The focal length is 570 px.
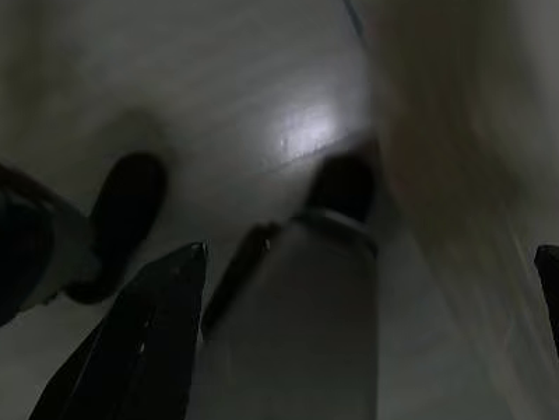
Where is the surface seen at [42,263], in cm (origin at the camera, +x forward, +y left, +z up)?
(36.2, 14.5, -3.3)

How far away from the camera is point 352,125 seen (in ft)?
2.06

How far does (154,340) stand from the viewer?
0.08 metres

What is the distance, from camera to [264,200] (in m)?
0.66

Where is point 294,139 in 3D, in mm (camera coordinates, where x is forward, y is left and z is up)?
(641, -18, 81)

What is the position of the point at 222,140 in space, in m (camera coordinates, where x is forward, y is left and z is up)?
(0.654, 0.064, 0.080)

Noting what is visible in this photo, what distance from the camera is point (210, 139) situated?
65.5cm

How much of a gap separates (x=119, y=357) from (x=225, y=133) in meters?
0.59

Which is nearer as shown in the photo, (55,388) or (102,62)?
(55,388)

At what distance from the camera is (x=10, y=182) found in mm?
387

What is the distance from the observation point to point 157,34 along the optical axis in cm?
64.3

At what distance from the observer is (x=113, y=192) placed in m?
0.66

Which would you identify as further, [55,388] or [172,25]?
[172,25]

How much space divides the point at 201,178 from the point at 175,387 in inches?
23.04

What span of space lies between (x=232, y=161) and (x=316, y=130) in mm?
103

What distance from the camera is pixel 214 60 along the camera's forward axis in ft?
2.10

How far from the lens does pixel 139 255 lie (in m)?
0.69

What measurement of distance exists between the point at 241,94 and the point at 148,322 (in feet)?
1.90

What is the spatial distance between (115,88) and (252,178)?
0.19 metres
